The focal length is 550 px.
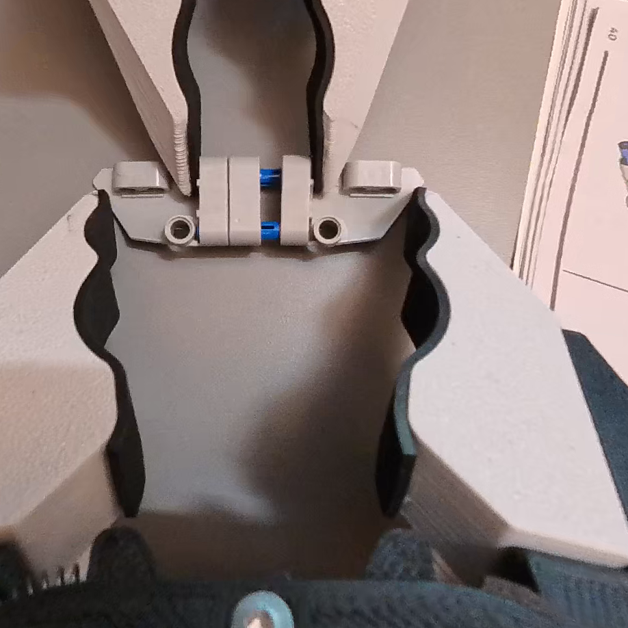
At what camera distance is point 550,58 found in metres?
0.16

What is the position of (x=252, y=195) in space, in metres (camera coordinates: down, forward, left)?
(-0.032, 0.139, 0.017)

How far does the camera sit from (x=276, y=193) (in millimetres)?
147

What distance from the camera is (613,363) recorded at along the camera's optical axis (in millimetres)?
147

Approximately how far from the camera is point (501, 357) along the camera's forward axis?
0.09 metres

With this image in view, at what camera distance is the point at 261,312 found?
14.6 cm

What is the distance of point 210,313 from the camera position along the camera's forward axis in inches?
5.68

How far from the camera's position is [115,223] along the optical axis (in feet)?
0.47

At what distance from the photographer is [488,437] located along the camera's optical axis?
0.08m

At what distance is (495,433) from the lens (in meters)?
0.08
